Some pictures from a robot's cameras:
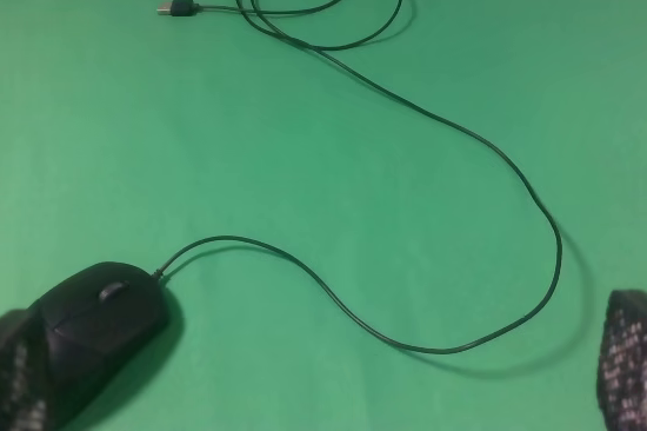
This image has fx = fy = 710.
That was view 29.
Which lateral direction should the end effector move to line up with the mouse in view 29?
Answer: left
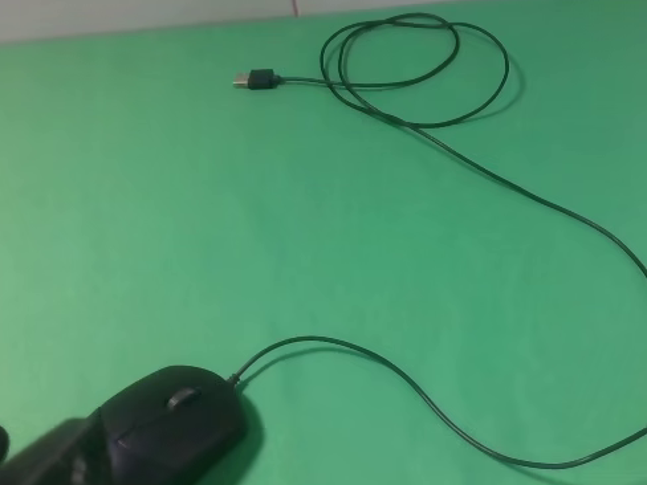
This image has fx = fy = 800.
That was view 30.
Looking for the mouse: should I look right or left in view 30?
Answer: left
